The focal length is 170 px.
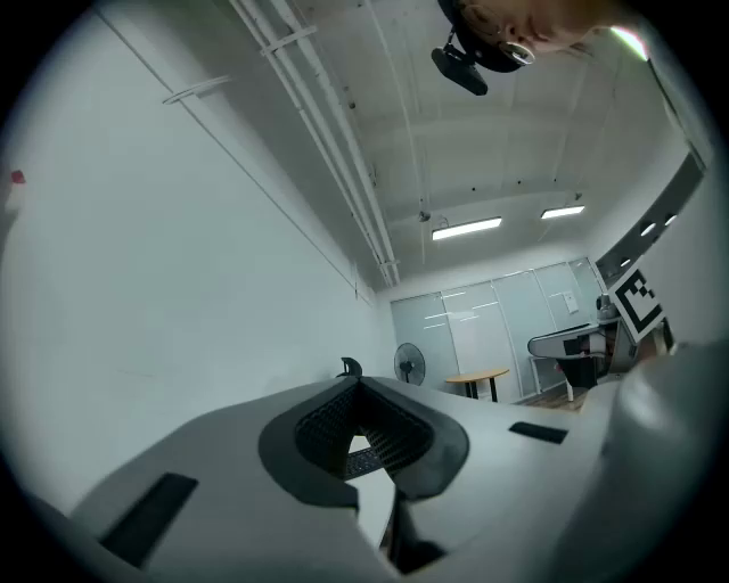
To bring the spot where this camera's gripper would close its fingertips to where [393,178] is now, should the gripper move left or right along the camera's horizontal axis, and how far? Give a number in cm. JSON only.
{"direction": "right", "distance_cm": 47.2}

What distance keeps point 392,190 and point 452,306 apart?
2544 mm

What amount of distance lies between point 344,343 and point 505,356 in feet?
10.306

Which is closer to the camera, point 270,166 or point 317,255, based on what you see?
point 270,166

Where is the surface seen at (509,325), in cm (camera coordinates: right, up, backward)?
(293.2, -68.6, -283.5)

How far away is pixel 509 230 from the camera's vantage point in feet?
11.568

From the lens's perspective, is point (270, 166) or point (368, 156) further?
point (368, 156)

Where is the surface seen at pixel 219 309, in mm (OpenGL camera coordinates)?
(-599, -74, -582)

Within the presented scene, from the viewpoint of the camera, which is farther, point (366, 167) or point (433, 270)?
point (433, 270)

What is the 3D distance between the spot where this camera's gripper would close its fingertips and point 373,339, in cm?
281.4

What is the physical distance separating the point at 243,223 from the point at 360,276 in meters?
2.280

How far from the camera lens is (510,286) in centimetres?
309.8

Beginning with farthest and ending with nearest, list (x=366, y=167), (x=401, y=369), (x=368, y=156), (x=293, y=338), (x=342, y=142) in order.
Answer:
(x=401, y=369) → (x=368, y=156) → (x=366, y=167) → (x=342, y=142) → (x=293, y=338)

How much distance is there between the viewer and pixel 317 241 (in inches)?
62.40

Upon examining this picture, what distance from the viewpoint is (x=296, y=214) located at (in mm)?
1307

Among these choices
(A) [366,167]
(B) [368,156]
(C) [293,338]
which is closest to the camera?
(C) [293,338]

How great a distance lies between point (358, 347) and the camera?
2.051 metres

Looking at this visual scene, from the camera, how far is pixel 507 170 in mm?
2284

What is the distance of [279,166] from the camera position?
1.197m

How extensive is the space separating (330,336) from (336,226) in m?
1.575

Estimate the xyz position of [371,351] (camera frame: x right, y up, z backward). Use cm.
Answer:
(11.4, -94.7, -261.4)

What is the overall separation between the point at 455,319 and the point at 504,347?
114.9 cm

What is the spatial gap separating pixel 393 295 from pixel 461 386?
7.512 feet

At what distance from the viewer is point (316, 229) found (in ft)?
5.606

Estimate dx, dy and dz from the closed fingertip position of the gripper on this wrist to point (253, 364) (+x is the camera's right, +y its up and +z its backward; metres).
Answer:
(-0.520, -0.287, -0.565)

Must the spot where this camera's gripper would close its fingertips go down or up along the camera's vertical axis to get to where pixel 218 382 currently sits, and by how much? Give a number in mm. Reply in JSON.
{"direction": "down", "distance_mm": 294}

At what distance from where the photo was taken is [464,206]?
2.897 m
